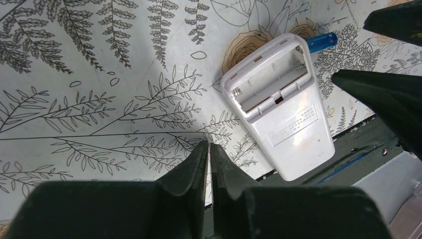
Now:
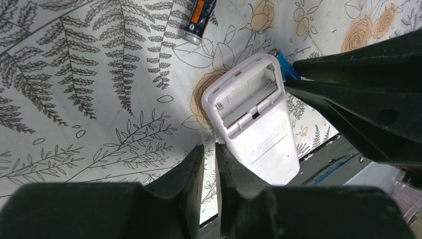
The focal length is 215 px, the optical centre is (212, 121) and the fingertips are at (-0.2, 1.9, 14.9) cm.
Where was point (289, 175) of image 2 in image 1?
[320, 159]
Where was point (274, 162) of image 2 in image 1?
[301, 145]
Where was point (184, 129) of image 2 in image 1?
[214, 92]
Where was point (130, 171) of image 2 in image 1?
[158, 129]
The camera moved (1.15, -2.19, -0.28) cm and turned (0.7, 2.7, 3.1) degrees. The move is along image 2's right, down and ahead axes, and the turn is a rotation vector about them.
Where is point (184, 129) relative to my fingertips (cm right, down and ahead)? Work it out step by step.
In image 1: (214, 92)
Lens distortion: small
Without the rotation = (214, 92) rotated by (-0.7, -2.7, -3.1) degrees = (202, 95)
Disparity in y = 95 − 129 = -34 px
Pixels from centre = 95 − 121 = -26 px
Depth = (focal length × move down − pixels from centre × move ahead) / disparity = (215 × (-2.19) − (-26) × (-0.28)) / (-34) = (-470.85 − 7.28) / (-34) = -478.13 / (-34) = 14.1 cm
Right of the camera = (x − centre x) × depth / focal length = (184 − 212) × 14.1 / 215 = -1.8 cm
Down from the camera = (y − centre y) × depth / focal length = (129 − 121) × 14.1 / 215 = 0.5 cm
From the fingertips = (right, down, depth) − fingertips = (-1.8, 0.5, 14.1) − (-0.2, 1.9, 14.9) = (-1.6, -1.4, -0.8) cm
Is that point where the fingertips would close? maybe
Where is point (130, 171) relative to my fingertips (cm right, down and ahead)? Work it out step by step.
In image 1: (158, 129)
Lens distortion: small
Without the rotation = (158, 129) rotated by (-0.7, -2.7, -3.1) degrees = (148, 135)
Disparity in y = 135 − 171 = -36 px
Pixels from centre = 135 − 121 = 14 px
Depth = (focal length × move down − pixels from centre × move ahead) / disparity = (215 × (-2.19) − 14 × (-0.28)) / (-36) = (-470.85 − (-3.92)) / (-36) = -466.93 / (-36) = 13.0 cm
Right of the camera = (x − centre x) × depth / focal length = (130 − 212) × 13.0 / 215 = -5.0 cm
Down from the camera = (y − centre y) × depth / focal length = (171 − 121) × 13.0 / 215 = 3.0 cm
From the fingertips = (right, down, depth) − fingertips = (-5.0, 3.0, 13.0) − (-0.2, 1.9, 14.9) = (-4.8, 1.1, -1.9) cm
Is that point where the fingertips would close? maybe
